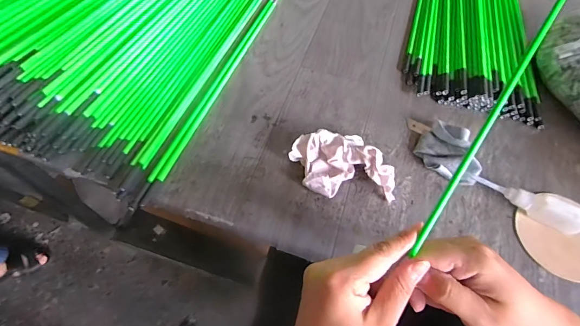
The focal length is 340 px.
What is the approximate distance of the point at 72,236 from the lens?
1.188m

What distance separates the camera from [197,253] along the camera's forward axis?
101.8 cm

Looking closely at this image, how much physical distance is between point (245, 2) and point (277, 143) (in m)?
0.306

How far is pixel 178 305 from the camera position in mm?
1084

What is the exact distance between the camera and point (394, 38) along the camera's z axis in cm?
57.3

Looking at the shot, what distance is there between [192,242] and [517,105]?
88.2cm

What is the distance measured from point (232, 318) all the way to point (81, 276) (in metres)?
0.533

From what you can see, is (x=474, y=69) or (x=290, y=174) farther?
(x=474, y=69)

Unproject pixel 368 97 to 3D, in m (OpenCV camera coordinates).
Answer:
(0.120, -0.099, 0.511)

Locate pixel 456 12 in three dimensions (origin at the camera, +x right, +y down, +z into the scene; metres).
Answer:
(0.285, -0.257, 0.575)

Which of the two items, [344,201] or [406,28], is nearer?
[344,201]

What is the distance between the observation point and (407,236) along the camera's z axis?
241 mm

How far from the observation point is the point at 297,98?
0.504m

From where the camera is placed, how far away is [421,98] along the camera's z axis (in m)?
0.509

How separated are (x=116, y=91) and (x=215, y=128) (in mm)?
153

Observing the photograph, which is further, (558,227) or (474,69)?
(474,69)

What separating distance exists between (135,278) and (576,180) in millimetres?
1166

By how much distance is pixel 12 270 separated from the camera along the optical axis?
1.048 m

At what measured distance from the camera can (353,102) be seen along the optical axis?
1.661 ft

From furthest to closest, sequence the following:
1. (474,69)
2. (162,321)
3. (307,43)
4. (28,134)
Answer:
1. (162,321)
2. (307,43)
3. (474,69)
4. (28,134)

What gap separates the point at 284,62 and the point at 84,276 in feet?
3.452

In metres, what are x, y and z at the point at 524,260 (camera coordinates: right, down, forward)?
(0.269, 0.112, 0.386)

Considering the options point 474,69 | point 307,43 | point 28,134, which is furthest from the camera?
point 307,43
